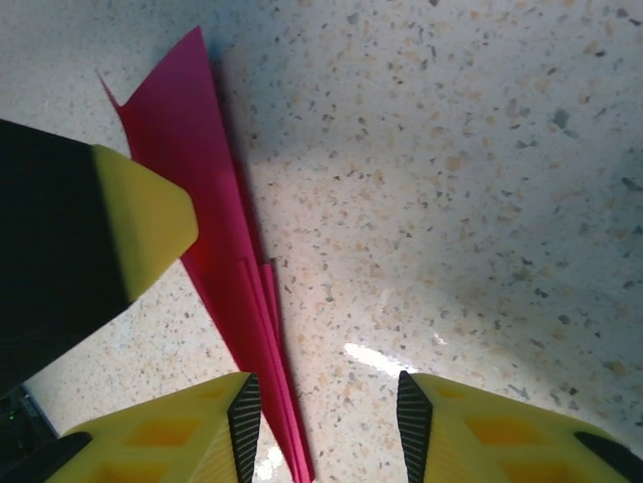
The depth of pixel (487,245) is 104 millimetres.
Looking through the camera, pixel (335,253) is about 138 millimetres away.
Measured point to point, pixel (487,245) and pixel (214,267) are 116 millimetres apart.
